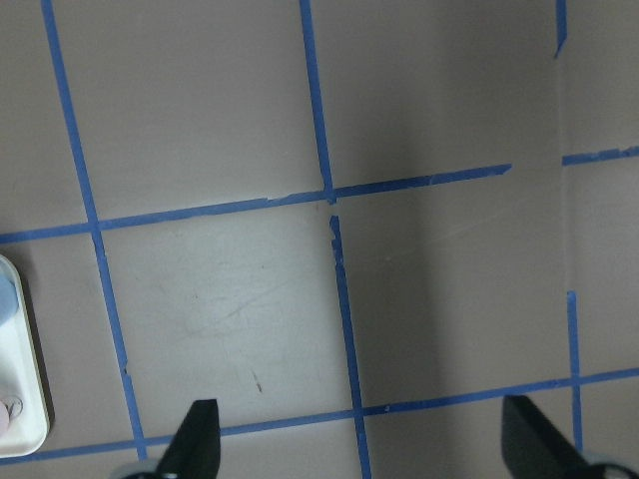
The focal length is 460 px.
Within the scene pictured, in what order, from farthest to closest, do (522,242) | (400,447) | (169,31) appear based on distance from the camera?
1. (400,447)
2. (522,242)
3. (169,31)

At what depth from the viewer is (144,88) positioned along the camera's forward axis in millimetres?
449

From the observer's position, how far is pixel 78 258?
47.5 centimetres

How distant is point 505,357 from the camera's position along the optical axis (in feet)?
1.65

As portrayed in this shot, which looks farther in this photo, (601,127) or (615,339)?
(615,339)

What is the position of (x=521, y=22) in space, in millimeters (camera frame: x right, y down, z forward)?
(192, -212, 446)

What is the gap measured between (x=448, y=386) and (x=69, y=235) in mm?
430

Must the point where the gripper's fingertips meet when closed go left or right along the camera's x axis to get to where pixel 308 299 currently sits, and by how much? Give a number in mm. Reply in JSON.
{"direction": "left", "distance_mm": 27}

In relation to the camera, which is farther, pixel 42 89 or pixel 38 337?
pixel 38 337

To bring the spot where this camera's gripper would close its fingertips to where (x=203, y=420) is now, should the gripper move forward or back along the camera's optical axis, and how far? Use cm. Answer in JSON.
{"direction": "back", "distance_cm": 2.9}

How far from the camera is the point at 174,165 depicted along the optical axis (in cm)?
46.1

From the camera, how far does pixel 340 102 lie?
455mm

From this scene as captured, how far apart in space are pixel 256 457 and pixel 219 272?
0.21 metres

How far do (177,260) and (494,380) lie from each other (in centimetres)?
36.4

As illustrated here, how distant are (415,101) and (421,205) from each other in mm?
103

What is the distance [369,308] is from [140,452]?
0.30 m

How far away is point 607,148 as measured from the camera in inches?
18.41

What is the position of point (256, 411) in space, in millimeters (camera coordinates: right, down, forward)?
(-72, 186, 507)

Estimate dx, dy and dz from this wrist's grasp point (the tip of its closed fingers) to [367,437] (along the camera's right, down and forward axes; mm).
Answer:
(38, 161, 354)

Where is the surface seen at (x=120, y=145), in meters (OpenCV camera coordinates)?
(-0.199, -0.095, 0.457)

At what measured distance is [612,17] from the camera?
0.45 metres

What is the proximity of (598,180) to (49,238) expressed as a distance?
563 millimetres

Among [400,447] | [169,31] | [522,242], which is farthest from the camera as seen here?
[400,447]

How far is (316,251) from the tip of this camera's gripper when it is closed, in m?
0.32

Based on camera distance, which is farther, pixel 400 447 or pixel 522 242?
pixel 400 447

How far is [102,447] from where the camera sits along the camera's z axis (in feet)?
1.67

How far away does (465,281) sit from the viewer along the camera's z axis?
488mm
